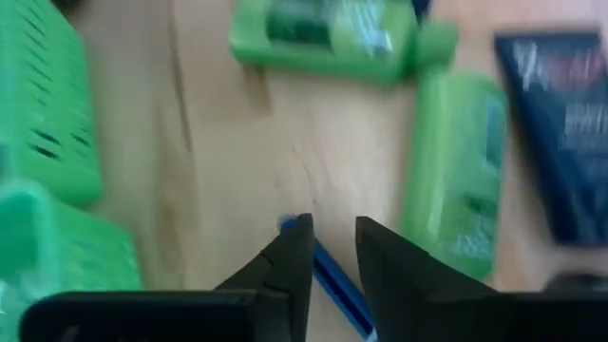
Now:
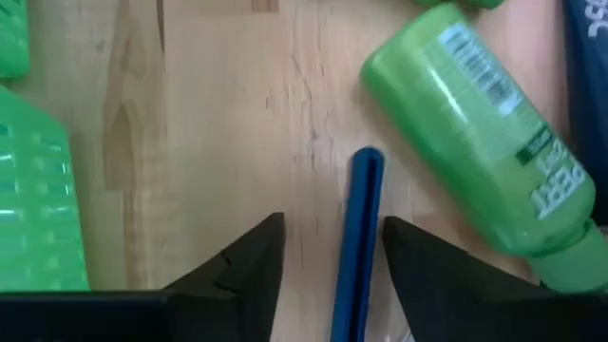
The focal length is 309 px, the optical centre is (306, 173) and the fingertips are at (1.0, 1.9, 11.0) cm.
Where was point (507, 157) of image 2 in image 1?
[458, 193]
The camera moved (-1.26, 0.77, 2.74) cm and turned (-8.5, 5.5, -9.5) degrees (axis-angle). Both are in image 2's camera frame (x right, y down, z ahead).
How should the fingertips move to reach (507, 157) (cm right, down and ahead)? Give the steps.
Same point in image 1: (458, 193)
Lens distortion: small
Corrected for the turn = (458, 193) rotated by (8.5, -5.5, 9.5) degrees = (421, 169)
Parallax in x = 421 - 507 = -86 px
Pixels from centre = 421 - 306 = 115 px
Depth = (focal length * move right - pixels from centre * move ahead) / parallax = (309 * (-1.26) - 115 * 2.74) / (-86) = (-389.34 - 315.1) / (-86) = -704.44 / (-86) = 8.2 cm
Right of the camera = (x - centre x) * depth / focal length = (507 - 306) * 8.2 / 309 = 5.3 cm
Down from the camera = (y - centre y) * depth / focal length = (157 - 173) * 8.2 / 309 = -0.4 cm
Offset = (right, down, depth) - fingertips = (5.3, -0.4, 8.2) - (1.0, 1.9, 11.0) = (4.3, -2.3, -2.8) cm
Is that point where the fingertips would close? no
